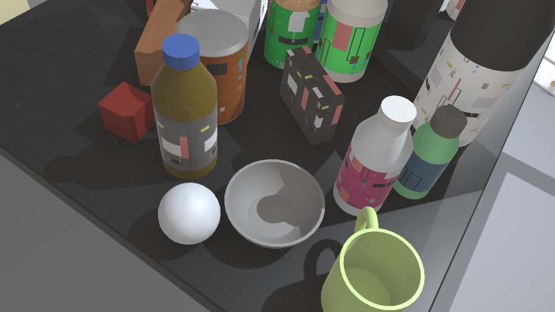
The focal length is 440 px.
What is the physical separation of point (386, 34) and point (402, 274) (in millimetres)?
378

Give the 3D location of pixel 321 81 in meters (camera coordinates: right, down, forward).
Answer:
(0.047, -0.080, 0.474)

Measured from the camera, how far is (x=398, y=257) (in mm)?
376

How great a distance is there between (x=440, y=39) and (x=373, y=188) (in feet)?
1.088

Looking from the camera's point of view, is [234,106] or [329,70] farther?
[329,70]

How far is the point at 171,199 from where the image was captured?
1.280 feet

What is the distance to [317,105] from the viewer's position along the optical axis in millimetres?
468

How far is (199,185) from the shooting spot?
0.408 meters

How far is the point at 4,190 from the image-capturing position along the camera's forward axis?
146.3cm

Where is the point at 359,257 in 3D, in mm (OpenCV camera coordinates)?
(74, 92, 403)

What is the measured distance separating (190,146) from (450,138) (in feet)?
0.796

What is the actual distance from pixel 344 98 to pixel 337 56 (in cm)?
10.6

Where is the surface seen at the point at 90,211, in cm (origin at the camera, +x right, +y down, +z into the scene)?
(-18.2, 5.4, 43.4)

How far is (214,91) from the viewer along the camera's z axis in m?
0.397

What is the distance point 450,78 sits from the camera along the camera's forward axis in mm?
421

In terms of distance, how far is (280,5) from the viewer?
509mm

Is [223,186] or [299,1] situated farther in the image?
[299,1]

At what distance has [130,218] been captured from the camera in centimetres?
43.3

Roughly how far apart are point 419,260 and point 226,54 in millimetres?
256

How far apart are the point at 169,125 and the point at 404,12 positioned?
1.227 ft

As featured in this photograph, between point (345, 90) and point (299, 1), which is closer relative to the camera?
point (299, 1)

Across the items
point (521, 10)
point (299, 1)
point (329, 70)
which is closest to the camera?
point (521, 10)

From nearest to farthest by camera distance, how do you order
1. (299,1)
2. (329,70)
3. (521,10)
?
1. (521,10)
2. (299,1)
3. (329,70)
